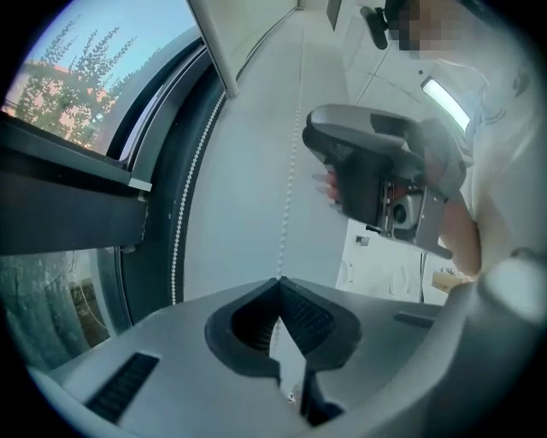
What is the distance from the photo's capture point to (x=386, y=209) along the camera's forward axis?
109mm

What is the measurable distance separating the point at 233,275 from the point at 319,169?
0.19 metres

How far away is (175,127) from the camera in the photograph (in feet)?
0.47

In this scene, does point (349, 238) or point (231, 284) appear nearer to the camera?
point (231, 284)

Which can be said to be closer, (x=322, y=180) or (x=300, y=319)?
(x=300, y=319)

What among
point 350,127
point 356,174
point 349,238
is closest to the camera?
point 350,127

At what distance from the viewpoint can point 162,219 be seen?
13.9cm

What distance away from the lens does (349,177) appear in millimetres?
113

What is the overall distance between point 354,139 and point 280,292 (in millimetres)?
134

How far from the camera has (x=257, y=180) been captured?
174mm

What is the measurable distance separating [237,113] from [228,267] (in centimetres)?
25.1

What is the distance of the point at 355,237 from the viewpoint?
159.2 centimetres

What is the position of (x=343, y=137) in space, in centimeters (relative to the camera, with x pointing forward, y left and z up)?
(8.2, -5.1, 6.1)

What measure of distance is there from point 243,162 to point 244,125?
6.9 centimetres

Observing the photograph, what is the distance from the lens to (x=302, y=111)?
0.17 m

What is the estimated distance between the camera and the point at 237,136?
0.18 m

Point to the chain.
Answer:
(286,205)

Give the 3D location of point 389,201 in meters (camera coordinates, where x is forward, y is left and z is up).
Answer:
(0.108, -0.119, 0.017)
